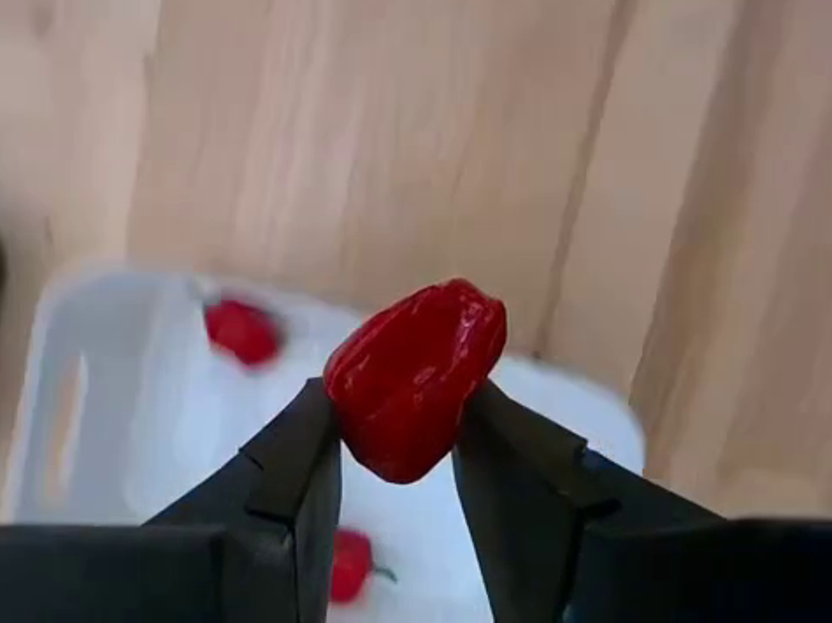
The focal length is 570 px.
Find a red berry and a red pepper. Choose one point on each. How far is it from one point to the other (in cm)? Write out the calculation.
Red berry: at (241, 327), depth ~ 23.8 cm
Red pepper: at (413, 360), depth ~ 9.5 cm
Difference across the image ~ 5.3 cm
Depth difference = 23.8 - 9.5 = 14.3 cm
Straight-line distance = sqrt(difference across the image**2 + depth difference**2) = sqrt(5.3**2 + 14.3**2) = 15.3 cm
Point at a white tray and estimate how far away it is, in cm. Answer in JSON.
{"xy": [129, 430], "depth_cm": 26.4}
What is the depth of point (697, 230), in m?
0.246
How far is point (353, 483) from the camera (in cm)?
26.4
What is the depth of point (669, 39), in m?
0.236
